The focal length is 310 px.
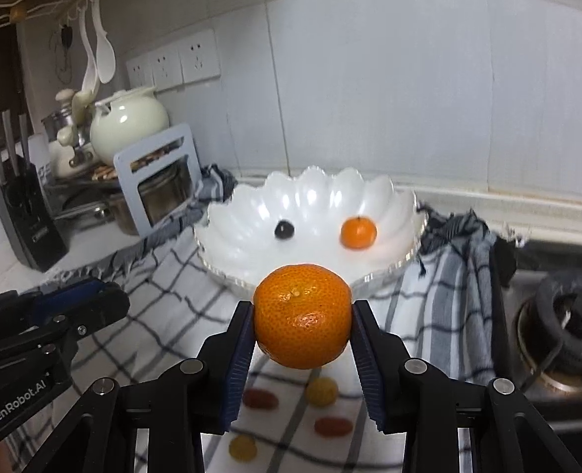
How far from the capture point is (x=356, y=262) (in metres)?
0.371

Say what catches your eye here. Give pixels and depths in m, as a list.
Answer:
- large orange (303, 321): 0.104 m

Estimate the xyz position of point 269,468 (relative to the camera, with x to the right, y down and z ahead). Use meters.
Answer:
(-0.018, 0.178, 0.184)

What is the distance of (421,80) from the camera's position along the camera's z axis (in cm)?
36.1

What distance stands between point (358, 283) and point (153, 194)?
404 mm

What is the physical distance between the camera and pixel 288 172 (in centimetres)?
53.7

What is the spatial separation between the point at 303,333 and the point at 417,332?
21.9 cm

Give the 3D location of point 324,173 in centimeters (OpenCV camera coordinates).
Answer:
(5.4, -10.0, 48.1)

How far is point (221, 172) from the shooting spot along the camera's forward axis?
0.556 meters

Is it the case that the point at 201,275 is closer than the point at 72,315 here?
No

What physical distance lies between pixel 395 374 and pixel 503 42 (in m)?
0.443

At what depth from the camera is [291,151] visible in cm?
51.1

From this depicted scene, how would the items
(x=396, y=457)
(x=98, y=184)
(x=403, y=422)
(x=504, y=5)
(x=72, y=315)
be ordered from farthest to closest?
(x=98, y=184)
(x=504, y=5)
(x=396, y=457)
(x=72, y=315)
(x=403, y=422)

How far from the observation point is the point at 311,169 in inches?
19.05

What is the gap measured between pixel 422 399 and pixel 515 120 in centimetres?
44.3

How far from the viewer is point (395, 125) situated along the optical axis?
0.416 metres

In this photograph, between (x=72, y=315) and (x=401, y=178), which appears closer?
(x=72, y=315)

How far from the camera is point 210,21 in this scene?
422 mm
